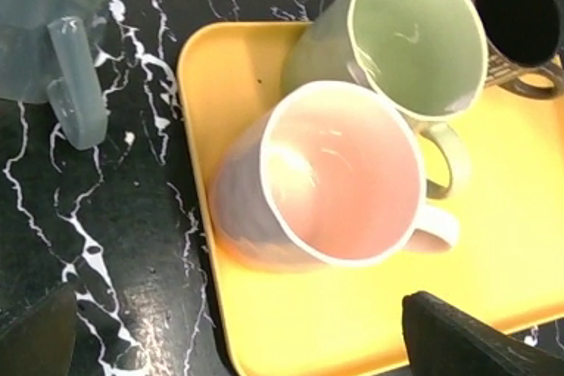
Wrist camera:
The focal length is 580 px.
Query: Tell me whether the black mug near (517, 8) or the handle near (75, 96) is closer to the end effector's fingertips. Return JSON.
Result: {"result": "handle"}
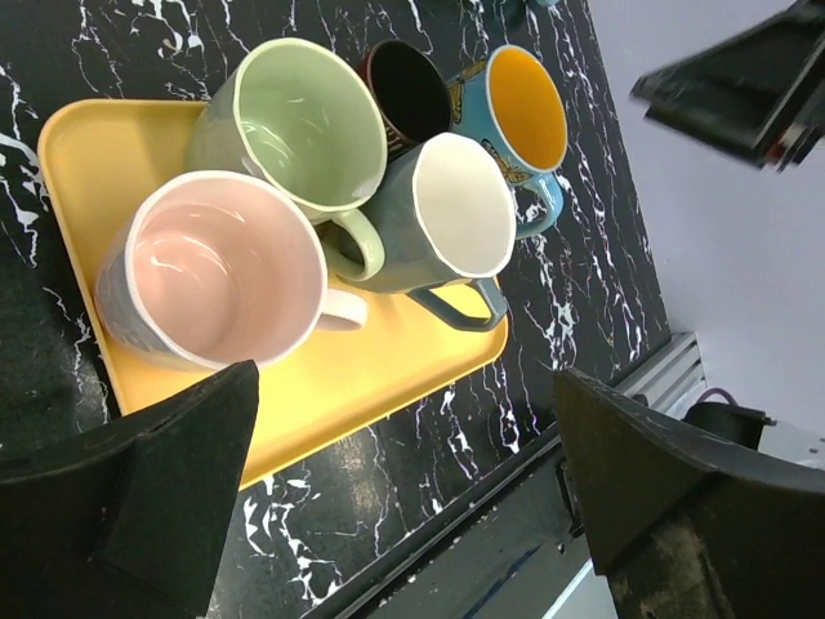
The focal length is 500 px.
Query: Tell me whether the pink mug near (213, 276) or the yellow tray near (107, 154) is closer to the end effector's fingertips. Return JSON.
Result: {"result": "pink mug"}
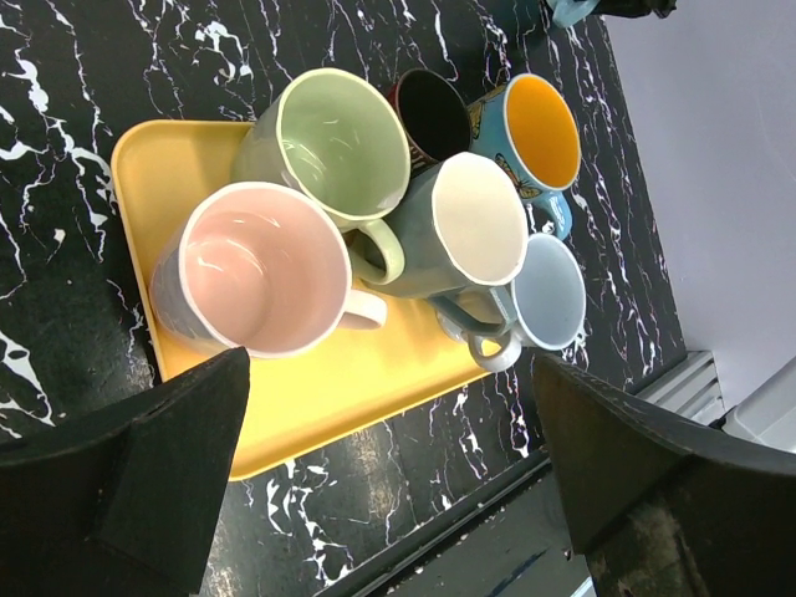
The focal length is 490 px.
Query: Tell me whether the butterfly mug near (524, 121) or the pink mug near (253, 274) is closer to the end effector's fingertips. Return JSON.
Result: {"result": "pink mug"}
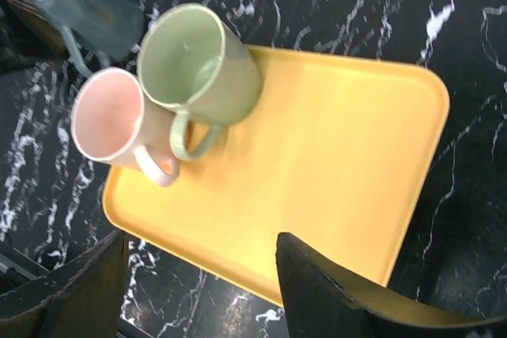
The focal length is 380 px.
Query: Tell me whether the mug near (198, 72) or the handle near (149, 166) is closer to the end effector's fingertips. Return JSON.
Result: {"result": "handle"}
